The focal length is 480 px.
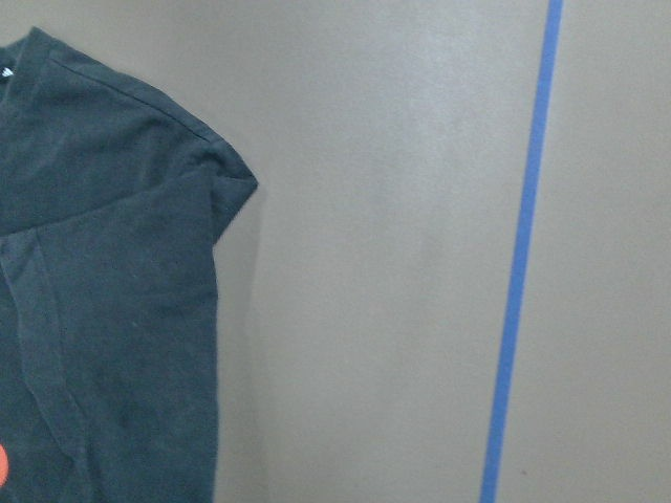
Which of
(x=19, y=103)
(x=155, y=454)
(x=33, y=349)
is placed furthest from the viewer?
(x=19, y=103)

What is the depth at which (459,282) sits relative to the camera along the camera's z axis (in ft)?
1.04

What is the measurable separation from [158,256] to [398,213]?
15.5 cm

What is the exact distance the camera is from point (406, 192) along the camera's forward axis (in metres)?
0.32

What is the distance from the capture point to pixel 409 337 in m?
0.31

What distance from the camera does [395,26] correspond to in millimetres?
338

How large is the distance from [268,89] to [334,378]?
0.648ft

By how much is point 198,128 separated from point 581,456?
0.32 metres

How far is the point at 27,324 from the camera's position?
0.991ft

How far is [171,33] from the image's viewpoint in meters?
0.33

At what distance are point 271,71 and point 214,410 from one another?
22.3 cm

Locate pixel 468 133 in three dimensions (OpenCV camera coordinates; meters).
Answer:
(0.089, -0.079, 0.330)

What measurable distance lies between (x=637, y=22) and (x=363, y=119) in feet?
0.69

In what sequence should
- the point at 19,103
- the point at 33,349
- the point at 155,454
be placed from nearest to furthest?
the point at 155,454 → the point at 33,349 → the point at 19,103

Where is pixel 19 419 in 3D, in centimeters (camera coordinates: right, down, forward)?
(-19.3, 10.3, 29.4)

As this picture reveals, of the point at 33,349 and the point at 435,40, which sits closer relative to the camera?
the point at 33,349

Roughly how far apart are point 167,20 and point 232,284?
7.42 inches

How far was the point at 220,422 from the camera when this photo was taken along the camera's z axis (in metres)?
0.30

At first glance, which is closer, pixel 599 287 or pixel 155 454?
pixel 155 454

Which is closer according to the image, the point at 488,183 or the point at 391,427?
the point at 391,427

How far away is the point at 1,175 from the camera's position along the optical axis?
316mm

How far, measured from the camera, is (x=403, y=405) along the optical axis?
1.005 ft

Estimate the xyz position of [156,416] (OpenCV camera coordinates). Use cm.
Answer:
(-10.5, 9.7, 28.1)
